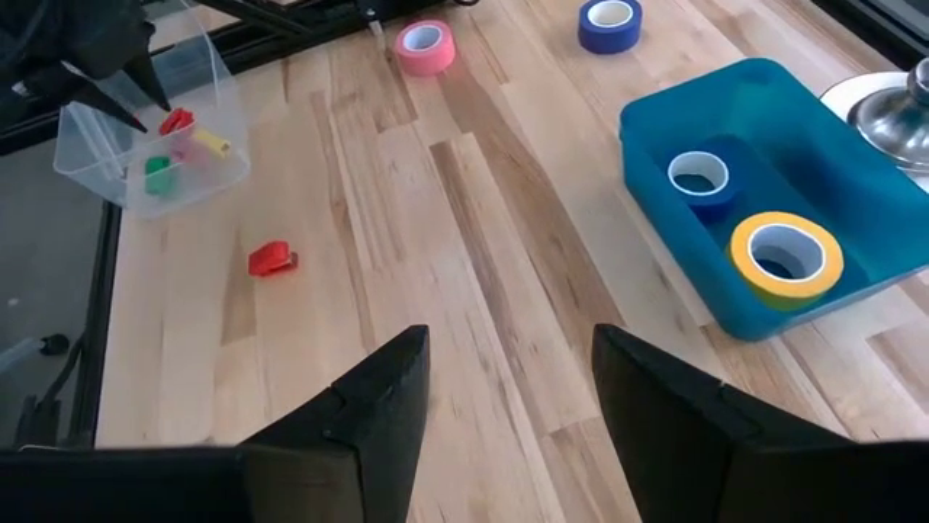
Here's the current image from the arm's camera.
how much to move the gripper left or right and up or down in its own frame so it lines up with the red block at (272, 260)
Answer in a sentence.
The sideways and vertical offset from the gripper's axis to the red block at (272, 260) is 17.9 cm left and 7.8 cm down.
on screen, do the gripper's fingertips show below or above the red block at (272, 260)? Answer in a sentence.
The gripper's fingertips appear below the red block at (272, 260) in the frame.
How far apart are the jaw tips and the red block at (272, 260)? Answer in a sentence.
The distance from the fingertips to the red block at (272, 260) is 33.3 cm.
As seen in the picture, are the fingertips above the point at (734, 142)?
No.
